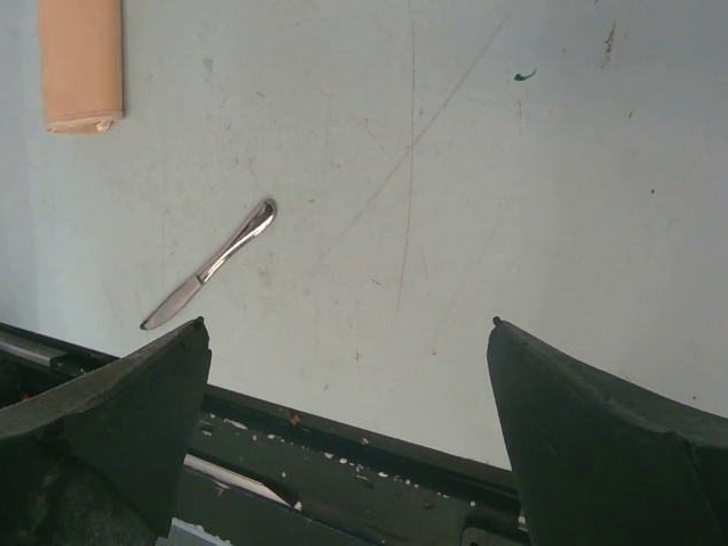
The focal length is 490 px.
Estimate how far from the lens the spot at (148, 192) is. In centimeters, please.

42.6 cm

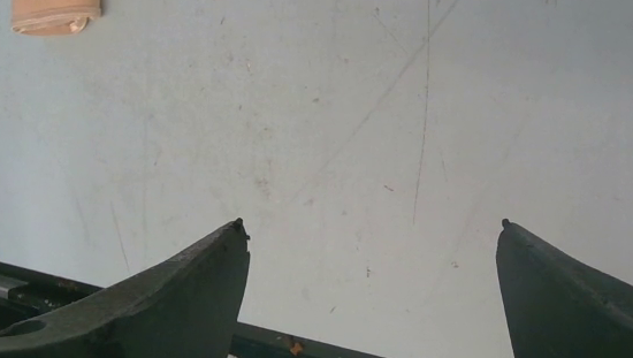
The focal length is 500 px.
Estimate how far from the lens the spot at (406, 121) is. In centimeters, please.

30.5 cm

